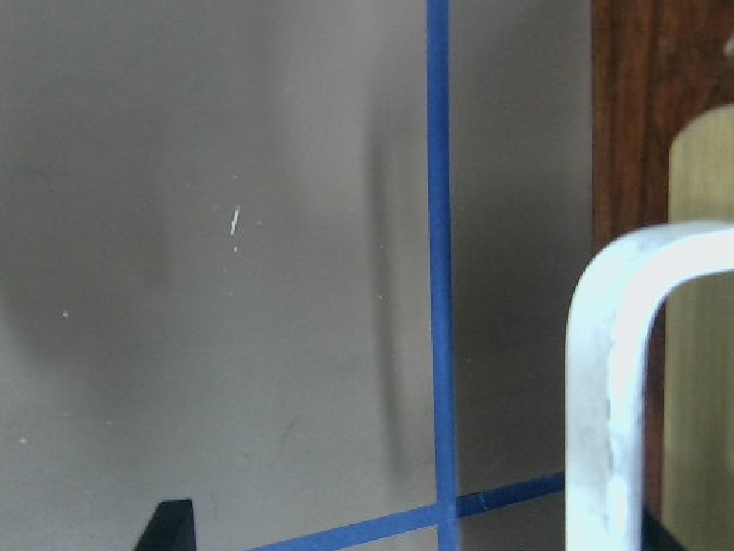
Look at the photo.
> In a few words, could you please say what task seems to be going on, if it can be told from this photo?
Unclear; possibly approaching a white handle
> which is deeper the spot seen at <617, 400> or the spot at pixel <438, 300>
the spot at pixel <438, 300>
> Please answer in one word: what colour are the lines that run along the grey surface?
Blue
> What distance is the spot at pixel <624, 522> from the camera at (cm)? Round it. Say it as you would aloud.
thirteen centimetres
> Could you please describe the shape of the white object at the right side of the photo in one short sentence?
It is a smooth bar that bends in a rounded curve near its top.
